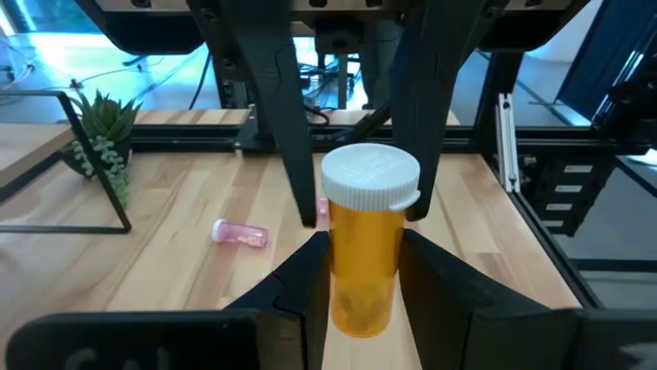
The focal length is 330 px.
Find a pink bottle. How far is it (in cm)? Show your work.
Position in the image: (229, 232)
Edge pixels: (212, 229), (266, 236)
Apparent size = sqrt((266 - 212)**2 + (236 - 229)**2) = 54 px
True size ~ 6.6 cm
Distance from the camera = focal length * true size / apparent size = 330 * 6.6 / 54 = 40.3 cm
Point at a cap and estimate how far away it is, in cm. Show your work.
Position in the image: (371, 171)
Edge pixels: (322, 176), (418, 176)
Apparent size = 418 - 322 = 96 px
True size ~ 2.4 cm
Distance from the camera = focal length * true size / apparent size = 330 * 2.4 / 96 = 8.2 cm
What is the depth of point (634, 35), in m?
2.32
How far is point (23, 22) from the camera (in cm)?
399.7
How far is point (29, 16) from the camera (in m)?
3.96
